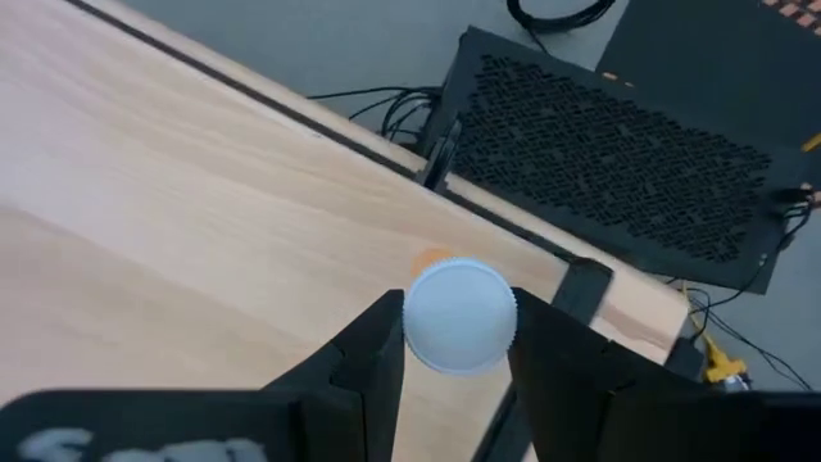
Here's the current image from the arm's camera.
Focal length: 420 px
Please report the distance between the lens and the white cap. [cm] Roughly is fine.
9
How far away does the black perforated box sit from the point where this was shot (cm)? Roughly is fine.
66
How far would I have to move to get from the white cap at pixel (x=461, y=315) to the black perforated box at pixel (x=616, y=168) in a straight line (cm)? Roughly is fine.
66
Before the grasp: does the white cap fit within a 5 centimeters grip aperture?
Yes
